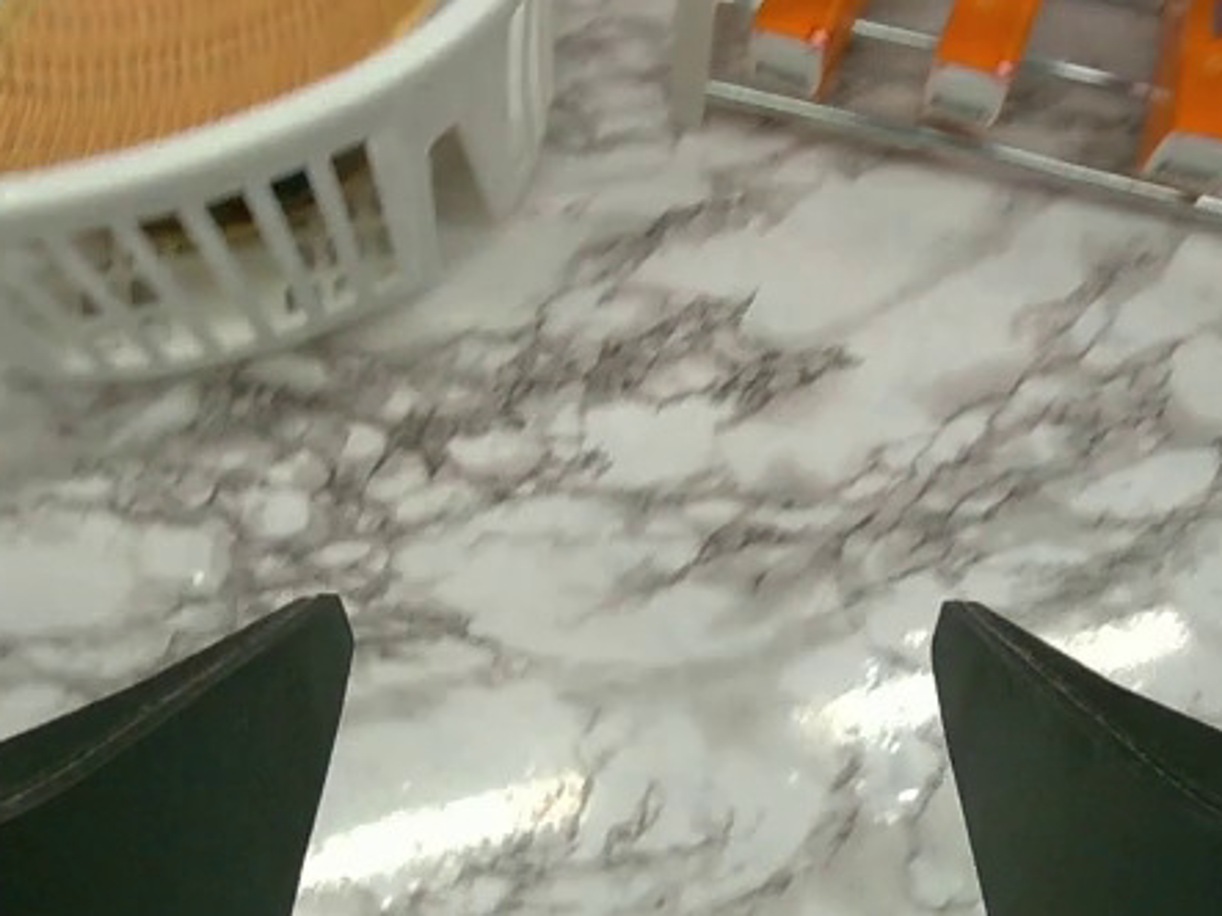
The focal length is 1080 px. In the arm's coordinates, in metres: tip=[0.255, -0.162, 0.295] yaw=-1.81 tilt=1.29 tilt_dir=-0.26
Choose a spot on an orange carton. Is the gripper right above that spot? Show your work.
Orange carton: pixel (806, 17)
Going straight down, the gripper lands at: (615, 844)
Gap right in the image ≈ 0.077 m
Gap up in the image ≈ 0.341 m
Image right, in the arm's axes = (cos(yaw), sin(yaw)) = (cos(-1.81), sin(-1.81)) = (-0.237, -0.972)
Image up, in the arm's axes = (-sin(yaw), cos(yaw)) = (0.972, -0.237)
Move = gap right × image right + gap up × image up = 0.077 × (-0.237, -0.972) + 0.341 × (0.972, -0.237) = (0.313, -0.156) m
Target = tip + move = (0.255, -0.162) + (0.313, -0.156) = (0.568, -0.318) m
Length of the move = √(0.313² + (-0.156)²) = 0.350 m
Lined up (within 0.02 m)? 0.350 ≥ 0.02, so no
